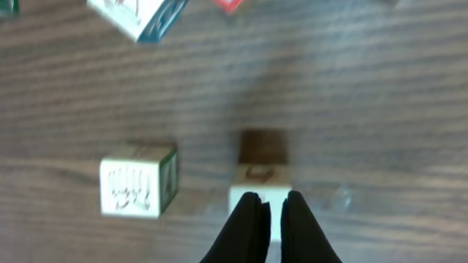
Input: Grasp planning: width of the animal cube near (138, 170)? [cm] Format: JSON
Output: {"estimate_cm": 4.0}
